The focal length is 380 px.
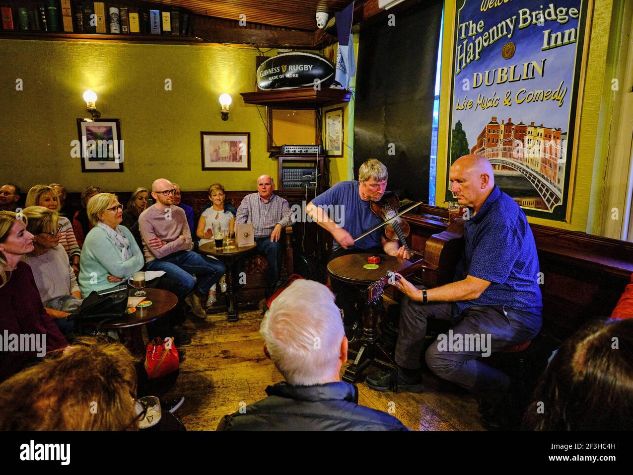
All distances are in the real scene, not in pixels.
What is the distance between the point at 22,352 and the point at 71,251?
2099mm

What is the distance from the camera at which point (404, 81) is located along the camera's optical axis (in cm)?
428

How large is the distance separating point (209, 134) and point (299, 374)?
567cm

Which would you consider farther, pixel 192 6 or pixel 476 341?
pixel 192 6

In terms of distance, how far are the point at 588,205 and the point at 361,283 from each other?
63.7 inches

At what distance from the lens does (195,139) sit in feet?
20.1

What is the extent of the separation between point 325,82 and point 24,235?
2.95 m

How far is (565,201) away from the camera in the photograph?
269cm

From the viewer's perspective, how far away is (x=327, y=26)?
17.2 feet

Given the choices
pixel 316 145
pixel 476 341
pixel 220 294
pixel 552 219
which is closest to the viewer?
pixel 476 341

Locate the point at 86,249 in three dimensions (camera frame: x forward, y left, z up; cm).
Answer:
(290, 176, -9)

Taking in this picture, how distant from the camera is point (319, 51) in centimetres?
618

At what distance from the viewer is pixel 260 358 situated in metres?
3.35

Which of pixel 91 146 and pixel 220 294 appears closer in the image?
pixel 220 294

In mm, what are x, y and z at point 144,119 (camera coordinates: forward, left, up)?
(5947, 2704, 1841)

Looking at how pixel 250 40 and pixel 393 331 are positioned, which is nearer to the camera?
pixel 393 331

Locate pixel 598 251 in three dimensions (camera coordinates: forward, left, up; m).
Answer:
(2.43, -1.82, -0.09)

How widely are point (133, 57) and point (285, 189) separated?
3.06 meters

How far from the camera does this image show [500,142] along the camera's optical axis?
10.4ft

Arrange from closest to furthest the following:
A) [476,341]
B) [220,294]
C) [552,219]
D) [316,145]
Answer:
1. [476,341]
2. [552,219]
3. [220,294]
4. [316,145]

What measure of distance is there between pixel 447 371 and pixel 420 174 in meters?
2.42

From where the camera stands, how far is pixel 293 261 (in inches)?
192

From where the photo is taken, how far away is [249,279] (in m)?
4.89
